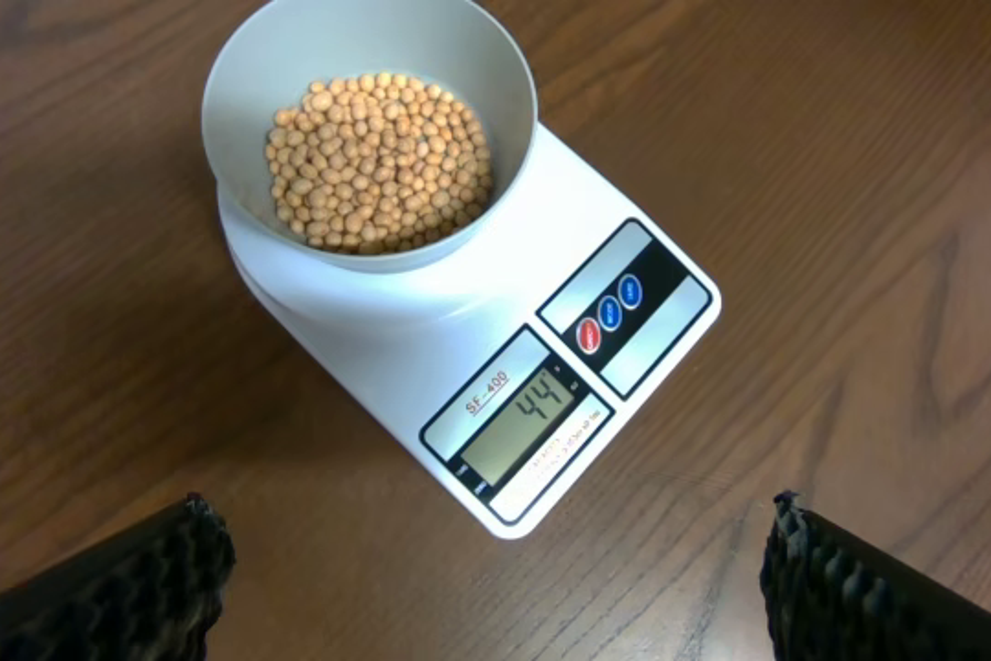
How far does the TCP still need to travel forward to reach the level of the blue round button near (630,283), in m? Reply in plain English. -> To be level with the blue round button near (630,283), the gripper must still advance 0.184 m.
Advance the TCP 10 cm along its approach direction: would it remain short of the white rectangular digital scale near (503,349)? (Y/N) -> Y.
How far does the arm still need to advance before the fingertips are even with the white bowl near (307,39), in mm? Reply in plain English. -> The gripper's remaining advance to be level with the white bowl near (307,39) is 194 mm.
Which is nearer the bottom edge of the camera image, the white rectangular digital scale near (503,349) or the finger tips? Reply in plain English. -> The finger tips are closer to the bottom edge than the white rectangular digital scale near (503,349).
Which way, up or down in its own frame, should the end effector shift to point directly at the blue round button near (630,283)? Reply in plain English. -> For pointing at the blue round button near (630,283), the required vertical shift in the end effector's frame is down.
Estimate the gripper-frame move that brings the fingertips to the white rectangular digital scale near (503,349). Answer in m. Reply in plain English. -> In the gripper frame, the offset from the fingertips to the white rectangular digital scale near (503,349) is 0.001 m to the right, 0.049 m down and 0.157 m forward.
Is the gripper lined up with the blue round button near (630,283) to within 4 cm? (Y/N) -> N.
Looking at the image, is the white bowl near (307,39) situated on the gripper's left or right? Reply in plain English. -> To grasp the white bowl near (307,39), the jaws have to slide left.
